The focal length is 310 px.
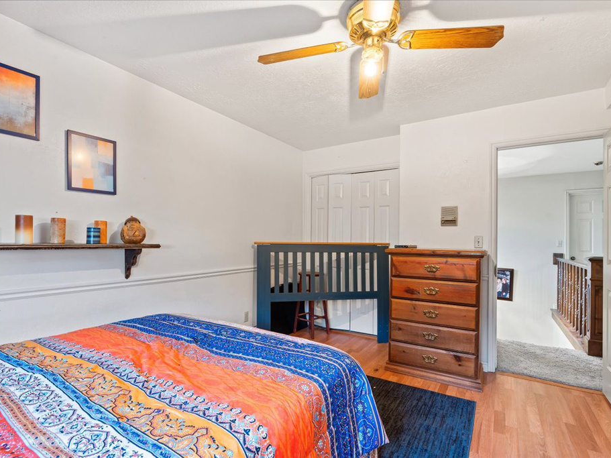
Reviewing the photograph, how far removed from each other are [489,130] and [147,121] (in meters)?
2.91

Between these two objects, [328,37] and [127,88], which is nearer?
[328,37]

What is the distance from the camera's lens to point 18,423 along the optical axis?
81cm

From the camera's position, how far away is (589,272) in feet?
11.1

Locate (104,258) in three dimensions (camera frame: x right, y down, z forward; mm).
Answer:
(-1369, 202, 2081)

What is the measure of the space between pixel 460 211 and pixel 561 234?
407 cm

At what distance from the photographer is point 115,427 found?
0.80 m

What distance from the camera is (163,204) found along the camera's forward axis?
8.07 feet

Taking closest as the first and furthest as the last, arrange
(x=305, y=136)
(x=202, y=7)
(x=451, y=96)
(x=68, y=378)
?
1. (x=68, y=378)
2. (x=202, y=7)
3. (x=451, y=96)
4. (x=305, y=136)

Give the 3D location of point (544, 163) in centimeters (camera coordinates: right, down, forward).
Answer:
(372, -102, 482)

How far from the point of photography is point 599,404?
2.19 meters

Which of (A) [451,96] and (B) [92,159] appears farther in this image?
(A) [451,96]

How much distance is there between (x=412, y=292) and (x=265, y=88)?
206 cm

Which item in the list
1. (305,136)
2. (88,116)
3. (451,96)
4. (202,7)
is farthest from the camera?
(305,136)

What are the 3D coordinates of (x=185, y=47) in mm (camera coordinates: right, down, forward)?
(-750, -1134, 1910)

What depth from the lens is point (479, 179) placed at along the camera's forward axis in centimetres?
281

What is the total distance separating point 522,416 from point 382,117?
2615 mm

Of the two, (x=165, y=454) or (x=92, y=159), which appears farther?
(x=92, y=159)

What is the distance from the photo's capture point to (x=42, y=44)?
5.88ft

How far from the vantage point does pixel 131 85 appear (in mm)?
2240

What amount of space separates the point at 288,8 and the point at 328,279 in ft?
7.98

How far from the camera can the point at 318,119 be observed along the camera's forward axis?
309 centimetres

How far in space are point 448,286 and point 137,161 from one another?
2588 millimetres
